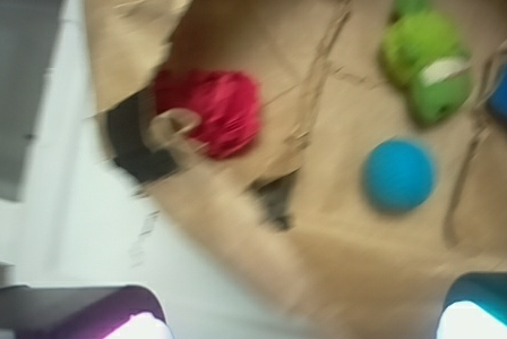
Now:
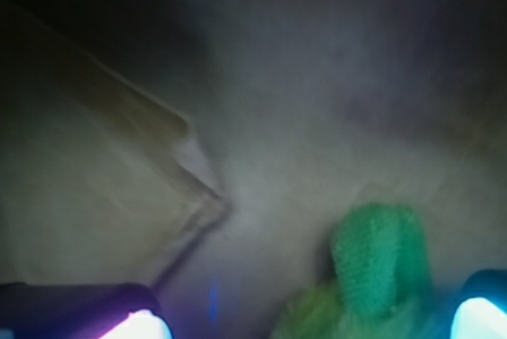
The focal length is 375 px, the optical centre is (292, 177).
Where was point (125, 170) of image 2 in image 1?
[308, 5]
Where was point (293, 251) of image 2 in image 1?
[377, 23]
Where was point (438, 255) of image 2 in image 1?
[436, 12]
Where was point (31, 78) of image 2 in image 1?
out of view
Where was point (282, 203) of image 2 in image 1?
[368, 6]
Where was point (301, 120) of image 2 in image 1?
out of view
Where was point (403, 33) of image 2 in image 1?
out of view
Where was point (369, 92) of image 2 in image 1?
out of view
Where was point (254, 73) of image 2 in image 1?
out of view
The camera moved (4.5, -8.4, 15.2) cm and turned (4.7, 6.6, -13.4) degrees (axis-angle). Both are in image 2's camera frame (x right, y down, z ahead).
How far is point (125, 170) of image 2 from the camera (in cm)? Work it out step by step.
Match in image 1: (308, 5)
Lens distortion: small
Without the rotation = (308, 5) rotated by (-4.7, -6.6, 13.4) degrees = (300, 44)
Parallax in x = 300 - 125 = 175 px
Pixels from centre = 300 - 292 = 8 px
Depth = (focal length * move right - pixels from centre * move ahead) / parallax = (375 * 4.5 - 8 * 15.2) / 175 = (1687.5 - 121.6) / 175 = 1565.9 / 175 = 8.9 cm
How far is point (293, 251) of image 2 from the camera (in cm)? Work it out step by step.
Match in image 1: (377, 23)
Lens distortion: small
Without the rotation = (377, 23) rotated by (-4.7, -6.6, 13.4) degrees = (359, 78)
Parallax in y = 78 - 251 = -173 px
Pixels from centre = 78 - 177 = -99 px
Depth = (focal length * move down - pixels from centre * move ahead) / parallax = (375 * (-8.4) - (-99) * 15.2) / (-173) = (-3150 - (-1504.8)) / (-173) = -1645.2 / (-173) = 9.5 cm
